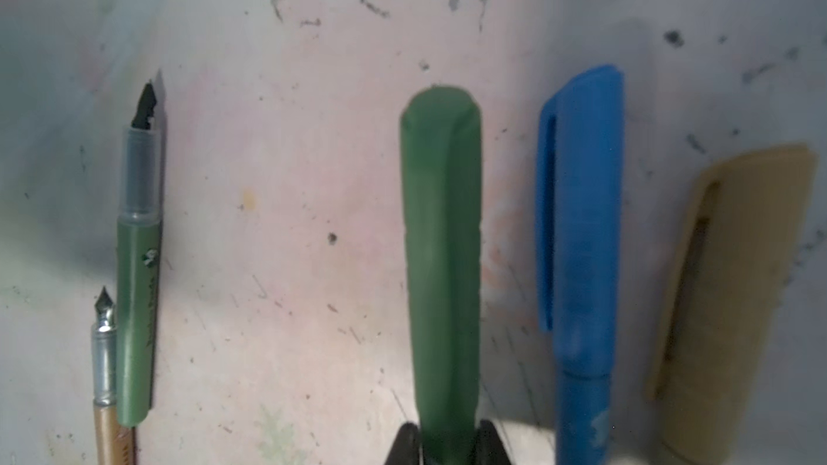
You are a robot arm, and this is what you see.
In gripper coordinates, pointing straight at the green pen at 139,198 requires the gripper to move up.
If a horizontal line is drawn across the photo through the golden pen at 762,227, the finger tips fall below it.
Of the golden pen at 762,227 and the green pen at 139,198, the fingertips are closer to the golden pen.
